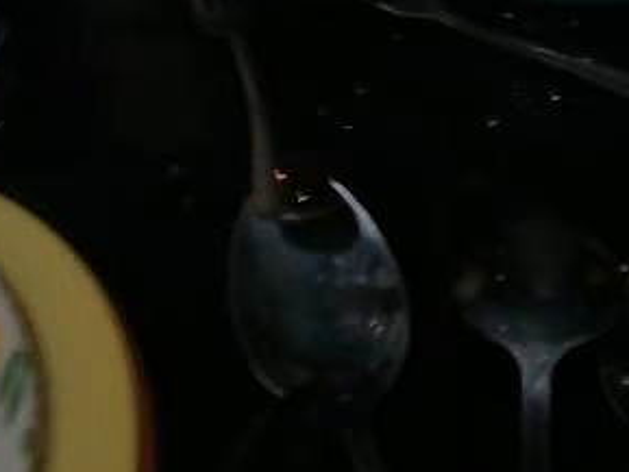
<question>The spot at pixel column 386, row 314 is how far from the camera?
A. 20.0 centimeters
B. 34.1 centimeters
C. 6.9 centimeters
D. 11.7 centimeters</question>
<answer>A. 20.0 centimeters</answer>
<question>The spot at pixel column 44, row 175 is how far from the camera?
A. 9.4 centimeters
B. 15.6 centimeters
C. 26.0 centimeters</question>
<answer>C. 26.0 centimeters</answer>
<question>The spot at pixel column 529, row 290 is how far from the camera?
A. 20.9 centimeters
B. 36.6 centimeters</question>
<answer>A. 20.9 centimeters</answer>
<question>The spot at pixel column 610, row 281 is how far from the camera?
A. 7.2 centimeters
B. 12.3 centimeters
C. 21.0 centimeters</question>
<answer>C. 21.0 centimeters</answer>
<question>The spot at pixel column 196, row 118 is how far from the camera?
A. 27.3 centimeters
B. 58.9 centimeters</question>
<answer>A. 27.3 centimeters</answer>
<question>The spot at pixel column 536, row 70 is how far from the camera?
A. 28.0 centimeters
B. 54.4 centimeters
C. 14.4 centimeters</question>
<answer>A. 28.0 centimeters</answer>
